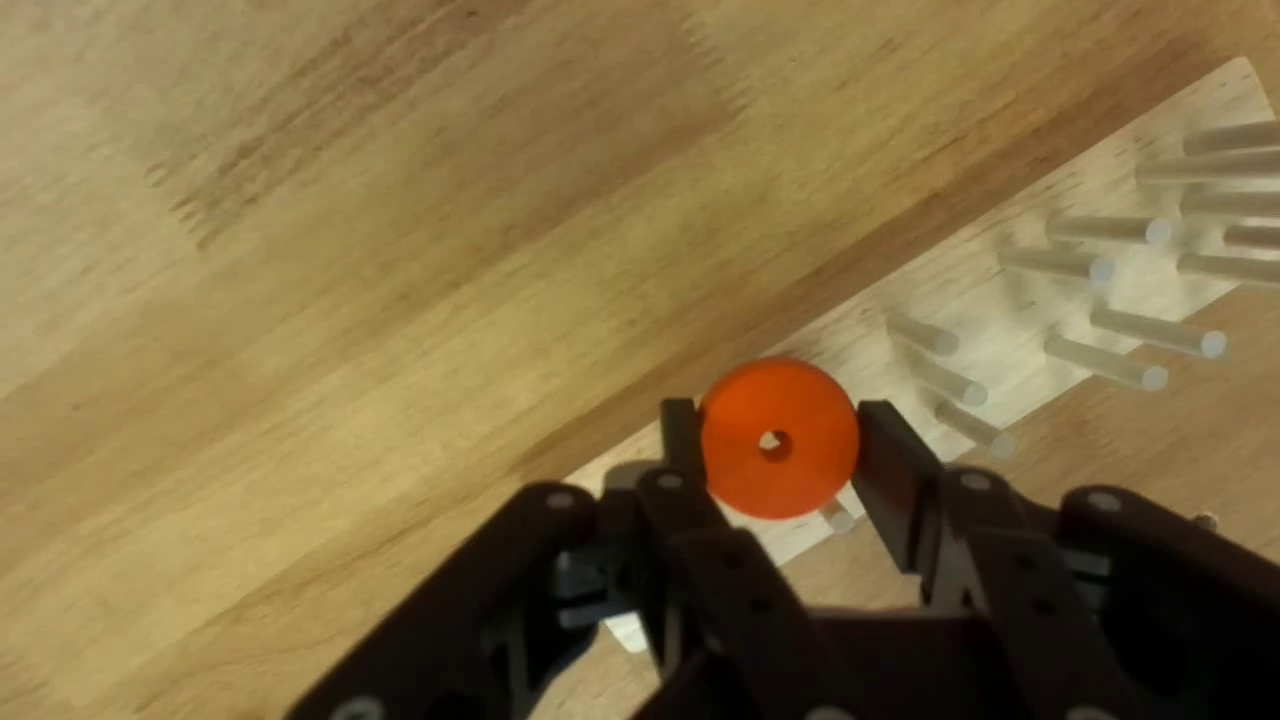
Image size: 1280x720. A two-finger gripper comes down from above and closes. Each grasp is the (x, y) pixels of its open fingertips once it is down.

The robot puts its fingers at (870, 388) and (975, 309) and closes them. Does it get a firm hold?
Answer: Yes

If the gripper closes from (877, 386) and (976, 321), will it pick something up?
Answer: Yes

